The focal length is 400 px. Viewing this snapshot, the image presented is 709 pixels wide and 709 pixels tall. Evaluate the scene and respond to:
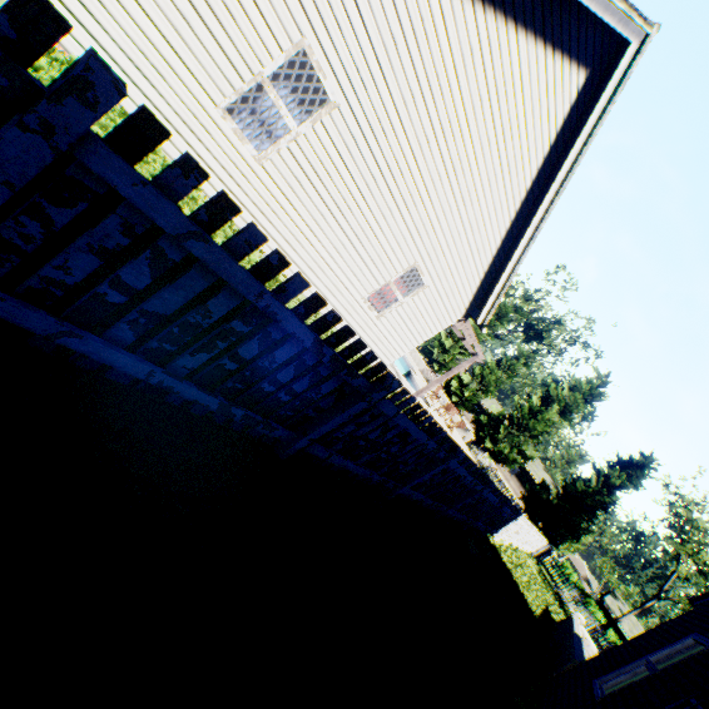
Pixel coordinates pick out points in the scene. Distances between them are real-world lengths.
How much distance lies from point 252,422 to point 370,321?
7.48m

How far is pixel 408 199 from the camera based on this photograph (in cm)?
801

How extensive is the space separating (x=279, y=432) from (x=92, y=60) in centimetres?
266

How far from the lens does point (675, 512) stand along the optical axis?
44995mm

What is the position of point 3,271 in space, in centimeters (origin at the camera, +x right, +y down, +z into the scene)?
(-146, -34, 167)

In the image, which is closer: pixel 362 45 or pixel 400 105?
pixel 362 45

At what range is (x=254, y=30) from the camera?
5.16 m

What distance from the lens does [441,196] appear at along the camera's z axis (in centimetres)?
825

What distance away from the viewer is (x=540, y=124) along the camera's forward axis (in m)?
7.85

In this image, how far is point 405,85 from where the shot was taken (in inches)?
250

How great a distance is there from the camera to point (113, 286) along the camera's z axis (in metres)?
1.90

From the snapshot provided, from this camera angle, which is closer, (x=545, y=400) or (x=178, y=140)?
(x=178, y=140)

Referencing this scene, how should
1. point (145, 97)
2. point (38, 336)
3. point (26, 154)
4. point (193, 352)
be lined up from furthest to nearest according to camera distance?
1. point (145, 97)
2. point (193, 352)
3. point (38, 336)
4. point (26, 154)

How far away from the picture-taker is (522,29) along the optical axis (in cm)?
639

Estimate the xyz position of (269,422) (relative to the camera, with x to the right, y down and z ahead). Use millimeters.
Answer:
(-677, 551, 3230)

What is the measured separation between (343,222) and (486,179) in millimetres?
3225

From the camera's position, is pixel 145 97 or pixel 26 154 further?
pixel 145 97

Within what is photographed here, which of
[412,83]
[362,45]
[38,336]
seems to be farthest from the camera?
[412,83]

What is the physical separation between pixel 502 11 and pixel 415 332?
23.4ft

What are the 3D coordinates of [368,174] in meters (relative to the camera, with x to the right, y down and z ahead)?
(0.27, -3.28, 7.28)

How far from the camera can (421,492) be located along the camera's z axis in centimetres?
648

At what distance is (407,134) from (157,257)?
6.42 meters

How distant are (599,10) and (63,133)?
27.2 ft
